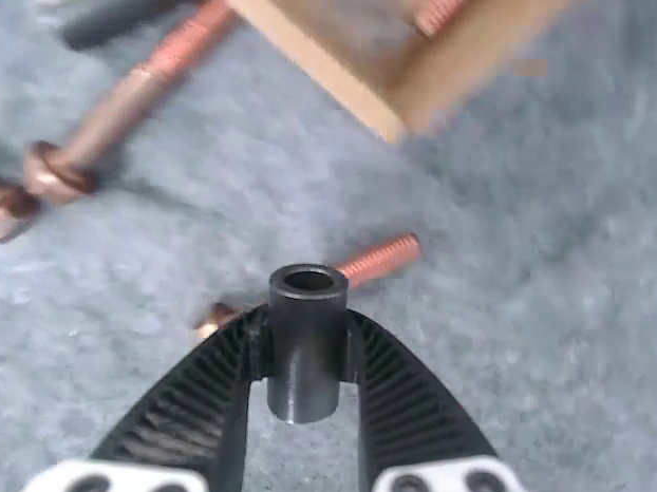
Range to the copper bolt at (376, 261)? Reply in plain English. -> The estimated depth of the copper bolt at (376, 261) from the camera is 14.4 cm.
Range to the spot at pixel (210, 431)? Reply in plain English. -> The estimated depth of the spot at pixel (210, 431) from the camera is 8.5 cm.
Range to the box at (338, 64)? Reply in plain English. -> The estimated depth of the box at (338, 64) from the camera is 8.9 cm.
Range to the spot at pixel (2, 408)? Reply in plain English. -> The estimated depth of the spot at pixel (2, 408) from the camera is 16.9 cm.
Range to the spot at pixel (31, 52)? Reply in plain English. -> The estimated depth of the spot at pixel (31, 52) from the camera is 13.5 cm.
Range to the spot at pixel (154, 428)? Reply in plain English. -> The estimated depth of the spot at pixel (154, 428) from the camera is 8.6 cm.
